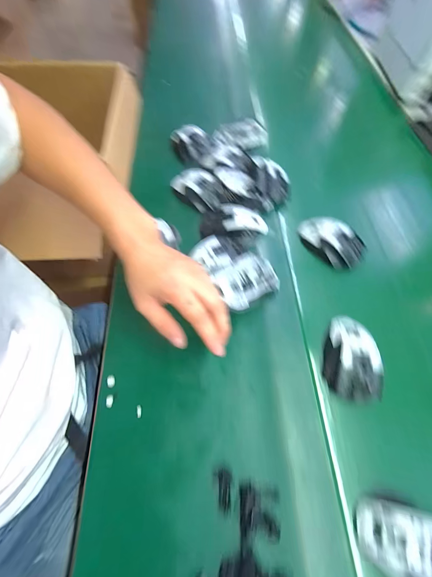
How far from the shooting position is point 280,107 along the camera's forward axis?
133.8 cm

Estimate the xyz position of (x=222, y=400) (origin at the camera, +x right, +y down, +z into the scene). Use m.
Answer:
(0.010, 0.156, 0.370)

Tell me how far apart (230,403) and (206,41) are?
119.6 centimetres

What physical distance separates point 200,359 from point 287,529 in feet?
0.701

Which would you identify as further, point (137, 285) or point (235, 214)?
point (235, 214)

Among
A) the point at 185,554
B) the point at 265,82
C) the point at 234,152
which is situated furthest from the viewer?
the point at 265,82

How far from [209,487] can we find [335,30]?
1.505m

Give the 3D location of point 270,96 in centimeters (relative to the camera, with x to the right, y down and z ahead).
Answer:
(27.5, -97.6, 135.4)

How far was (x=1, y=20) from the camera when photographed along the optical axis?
173.5 centimetres

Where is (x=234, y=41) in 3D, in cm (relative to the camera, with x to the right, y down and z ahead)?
(6.4, -84.1, 90.7)

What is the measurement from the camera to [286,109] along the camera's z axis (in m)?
1.334

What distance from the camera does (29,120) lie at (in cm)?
30.4

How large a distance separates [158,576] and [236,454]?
0.141 m

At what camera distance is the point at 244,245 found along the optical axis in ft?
1.547

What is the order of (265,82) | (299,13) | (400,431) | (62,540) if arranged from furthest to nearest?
1. (265,82)
2. (299,13)
3. (400,431)
4. (62,540)

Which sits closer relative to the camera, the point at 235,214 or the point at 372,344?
the point at 372,344

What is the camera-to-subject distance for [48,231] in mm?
457

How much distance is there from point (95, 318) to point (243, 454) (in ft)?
1.156

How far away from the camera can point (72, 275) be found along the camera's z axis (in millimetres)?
762

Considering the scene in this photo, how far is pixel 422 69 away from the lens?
61.4 centimetres

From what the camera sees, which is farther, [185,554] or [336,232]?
[336,232]

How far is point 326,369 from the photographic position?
14.92 inches

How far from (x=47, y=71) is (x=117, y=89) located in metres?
0.169
